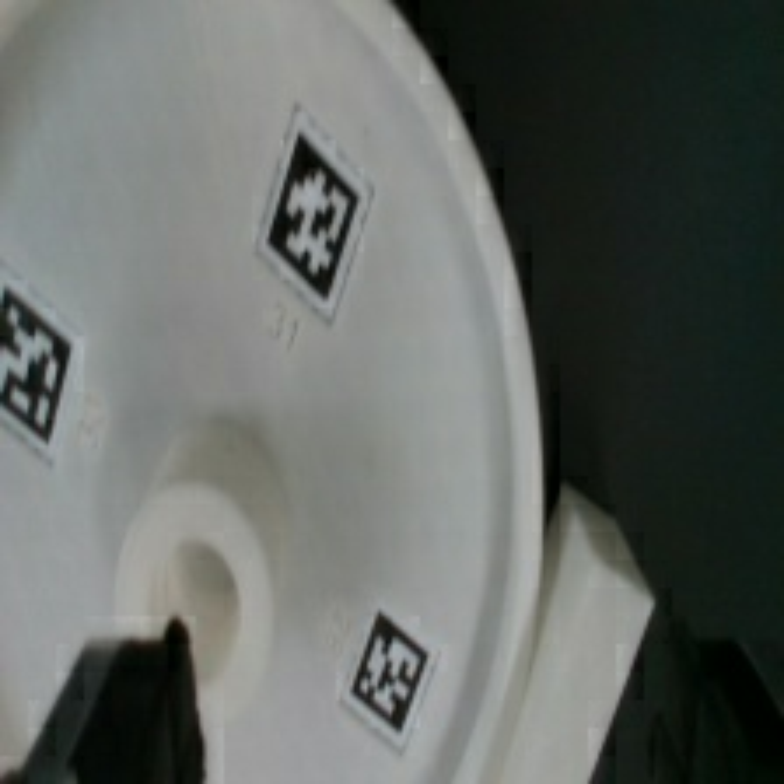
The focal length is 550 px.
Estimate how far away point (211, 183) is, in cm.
16.0
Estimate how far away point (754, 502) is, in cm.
19.1
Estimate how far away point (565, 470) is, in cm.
18.5
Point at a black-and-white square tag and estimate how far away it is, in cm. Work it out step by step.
Position in the image: (320, 204)
Edges: (269, 200), (363, 227)
Size in the image = √((363 - 269)² + (227 - 200)²) = 98 px
Actual size ≈ 2.8 cm
Depth = focal length × actual size / size in the image = 550 × 2.8 / 98 = 15.7 cm
